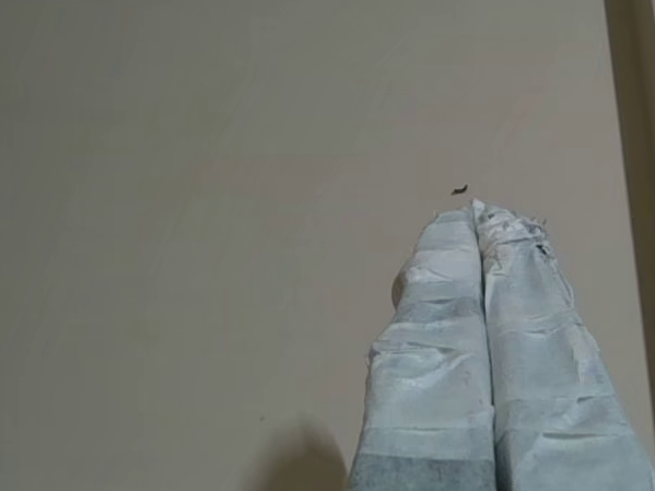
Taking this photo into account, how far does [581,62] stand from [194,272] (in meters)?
0.18

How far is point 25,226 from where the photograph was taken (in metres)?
0.29

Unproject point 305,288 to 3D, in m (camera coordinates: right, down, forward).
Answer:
(-0.007, 0.016, 0.255)

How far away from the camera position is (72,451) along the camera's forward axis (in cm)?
23.7

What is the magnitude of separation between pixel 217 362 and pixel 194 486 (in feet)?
0.14

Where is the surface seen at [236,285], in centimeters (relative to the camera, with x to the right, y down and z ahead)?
(-3.2, 1.5, 26.0)

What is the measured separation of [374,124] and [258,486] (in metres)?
0.15

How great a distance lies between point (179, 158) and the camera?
0.29m

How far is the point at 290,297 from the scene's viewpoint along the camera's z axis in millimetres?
254

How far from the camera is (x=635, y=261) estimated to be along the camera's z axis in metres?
0.24

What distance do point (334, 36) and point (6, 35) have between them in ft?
0.51

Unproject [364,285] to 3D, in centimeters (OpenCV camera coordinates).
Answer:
(1.4, 1.5, 25.2)

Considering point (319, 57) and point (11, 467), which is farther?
point (319, 57)

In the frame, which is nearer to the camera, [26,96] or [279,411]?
[279,411]

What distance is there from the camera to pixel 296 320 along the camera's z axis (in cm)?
24.9

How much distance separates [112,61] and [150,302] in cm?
12.7

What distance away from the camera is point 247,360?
0.24 m

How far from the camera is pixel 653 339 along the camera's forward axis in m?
0.22

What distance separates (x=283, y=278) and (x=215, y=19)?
0.14m

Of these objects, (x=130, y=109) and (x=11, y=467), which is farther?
(x=130, y=109)

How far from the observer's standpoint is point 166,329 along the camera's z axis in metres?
0.26
